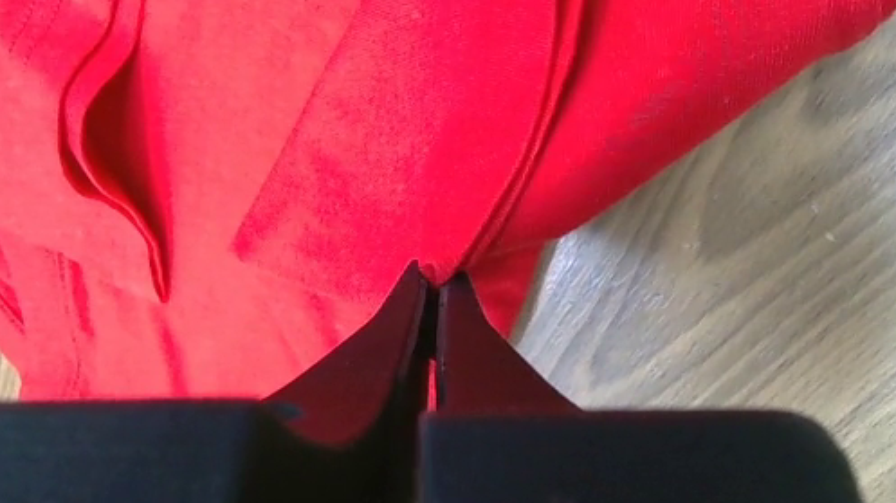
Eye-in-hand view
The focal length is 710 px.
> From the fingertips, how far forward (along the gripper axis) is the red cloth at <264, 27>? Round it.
3 inches
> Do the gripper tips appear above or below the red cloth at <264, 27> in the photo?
below
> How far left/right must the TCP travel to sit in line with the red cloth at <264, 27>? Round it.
2 inches left
